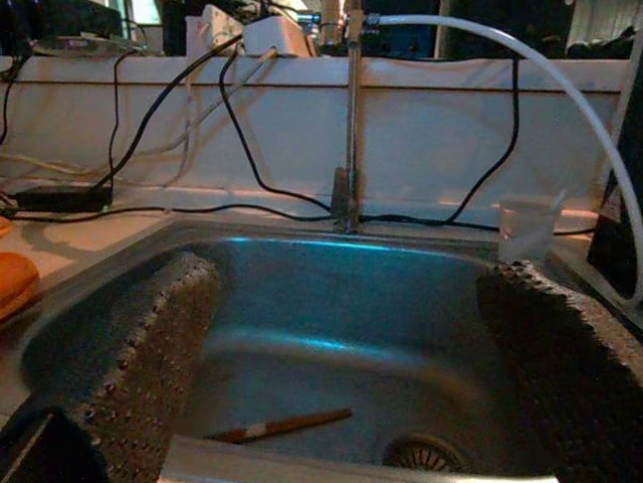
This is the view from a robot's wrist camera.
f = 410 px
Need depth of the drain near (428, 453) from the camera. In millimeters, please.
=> The camera is 434 mm from the drain near (428, 453).
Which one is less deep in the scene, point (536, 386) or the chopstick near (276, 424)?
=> The nearer one is point (536, 386).
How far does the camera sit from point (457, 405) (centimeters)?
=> 48.7 cm or so.
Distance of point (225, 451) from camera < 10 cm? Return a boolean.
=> False
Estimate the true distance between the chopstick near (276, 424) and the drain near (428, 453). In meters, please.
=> I get 0.169 m.
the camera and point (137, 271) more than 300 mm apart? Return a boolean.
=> True
